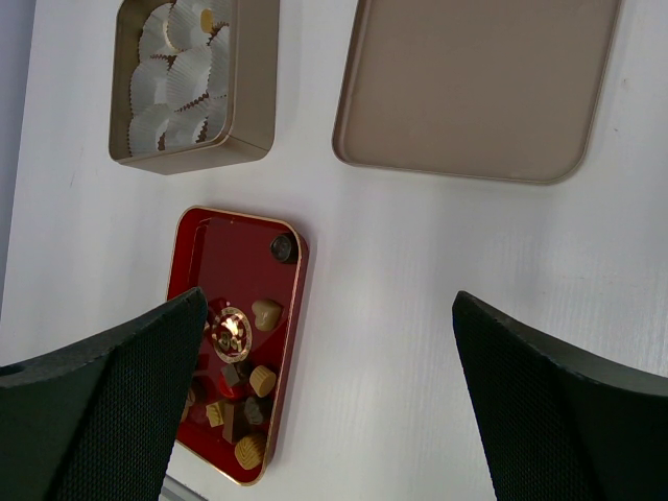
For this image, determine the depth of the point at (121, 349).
0.091m
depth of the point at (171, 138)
0.429m
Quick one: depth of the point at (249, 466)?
0.356m
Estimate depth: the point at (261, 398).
0.364m
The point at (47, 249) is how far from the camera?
0.621m
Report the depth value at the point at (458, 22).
0.304m
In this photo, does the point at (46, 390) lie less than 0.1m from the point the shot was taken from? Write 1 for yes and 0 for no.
1
